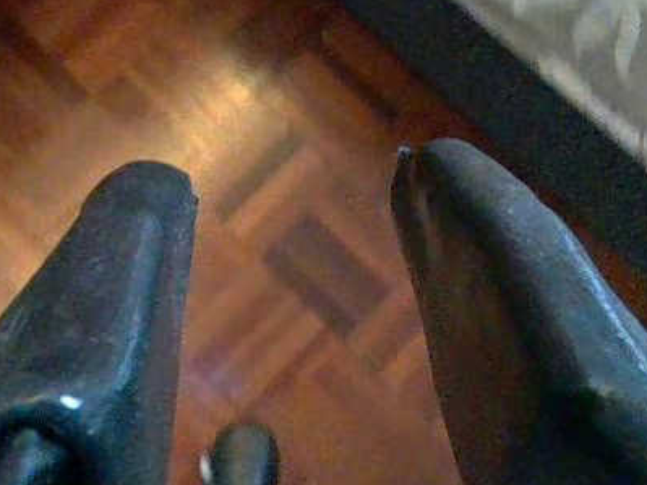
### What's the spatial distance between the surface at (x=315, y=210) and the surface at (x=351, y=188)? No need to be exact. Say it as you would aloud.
Five centimetres.

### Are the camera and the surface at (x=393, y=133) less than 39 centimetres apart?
No.

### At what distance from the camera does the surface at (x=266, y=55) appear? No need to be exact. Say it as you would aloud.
Seventy-three centimetres.

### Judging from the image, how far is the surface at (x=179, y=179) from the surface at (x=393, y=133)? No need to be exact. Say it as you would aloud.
Sixty-six centimetres.

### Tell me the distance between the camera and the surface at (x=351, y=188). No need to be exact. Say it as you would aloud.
Seventy-two centimetres.

